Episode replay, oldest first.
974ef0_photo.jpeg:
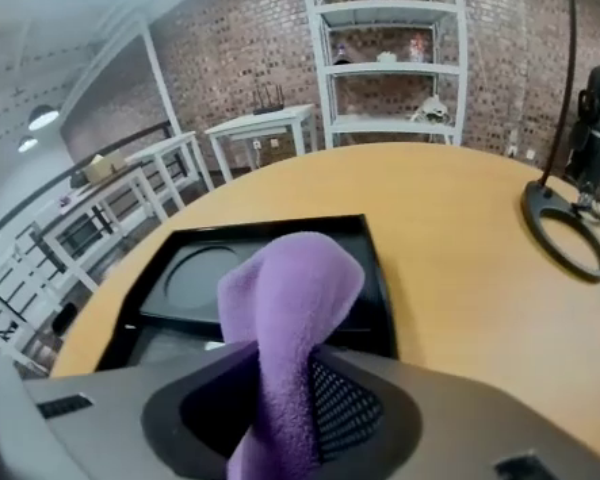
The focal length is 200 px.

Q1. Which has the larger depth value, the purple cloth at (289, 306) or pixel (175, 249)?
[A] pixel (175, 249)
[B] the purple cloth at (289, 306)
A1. [A]

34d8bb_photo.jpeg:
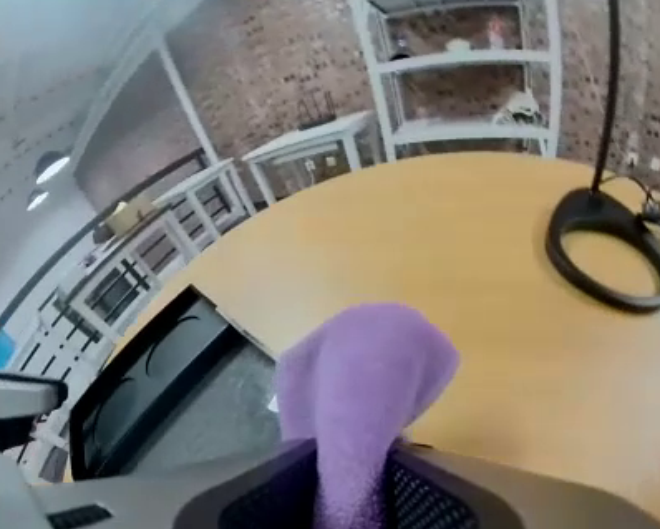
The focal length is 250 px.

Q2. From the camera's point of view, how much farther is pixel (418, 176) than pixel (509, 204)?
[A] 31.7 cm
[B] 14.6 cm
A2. [B]

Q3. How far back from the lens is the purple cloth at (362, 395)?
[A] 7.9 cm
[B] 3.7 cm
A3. [A]

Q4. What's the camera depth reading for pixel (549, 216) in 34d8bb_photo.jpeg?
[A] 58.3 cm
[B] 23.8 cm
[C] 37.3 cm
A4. [B]

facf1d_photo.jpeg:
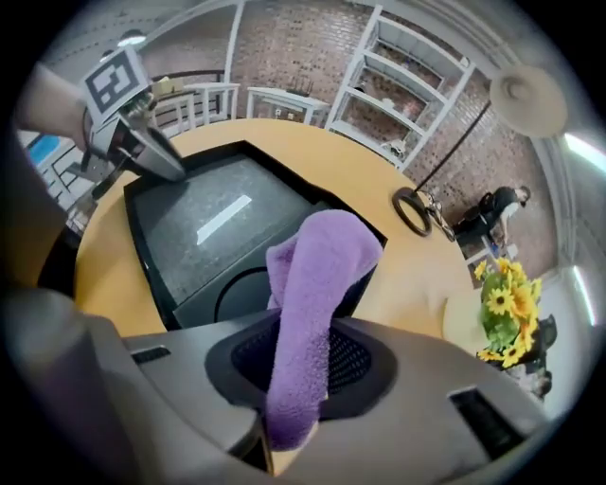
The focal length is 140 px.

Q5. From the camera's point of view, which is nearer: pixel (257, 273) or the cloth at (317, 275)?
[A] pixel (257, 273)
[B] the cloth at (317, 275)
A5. [B]

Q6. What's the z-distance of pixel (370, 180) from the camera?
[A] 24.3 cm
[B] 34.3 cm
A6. [B]

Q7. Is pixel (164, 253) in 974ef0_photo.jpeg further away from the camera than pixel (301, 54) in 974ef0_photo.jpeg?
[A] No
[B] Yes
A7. [A]

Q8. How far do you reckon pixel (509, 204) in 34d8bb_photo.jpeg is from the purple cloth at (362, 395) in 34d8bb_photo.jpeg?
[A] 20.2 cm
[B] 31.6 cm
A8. [B]

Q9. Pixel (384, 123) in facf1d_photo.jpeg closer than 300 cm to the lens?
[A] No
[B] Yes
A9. [B]

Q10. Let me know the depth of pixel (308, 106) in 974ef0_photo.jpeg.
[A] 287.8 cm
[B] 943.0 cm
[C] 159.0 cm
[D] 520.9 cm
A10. [C]

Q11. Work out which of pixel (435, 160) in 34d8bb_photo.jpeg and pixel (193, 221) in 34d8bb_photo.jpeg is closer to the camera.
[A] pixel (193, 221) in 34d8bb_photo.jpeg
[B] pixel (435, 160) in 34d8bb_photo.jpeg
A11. [B]

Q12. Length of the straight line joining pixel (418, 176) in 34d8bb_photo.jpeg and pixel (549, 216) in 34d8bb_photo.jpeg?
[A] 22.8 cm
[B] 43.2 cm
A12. [A]

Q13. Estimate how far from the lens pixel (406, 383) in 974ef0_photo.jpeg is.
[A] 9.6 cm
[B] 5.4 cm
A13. [B]

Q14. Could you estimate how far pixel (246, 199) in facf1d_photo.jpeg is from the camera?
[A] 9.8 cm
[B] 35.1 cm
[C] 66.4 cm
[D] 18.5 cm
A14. [D]

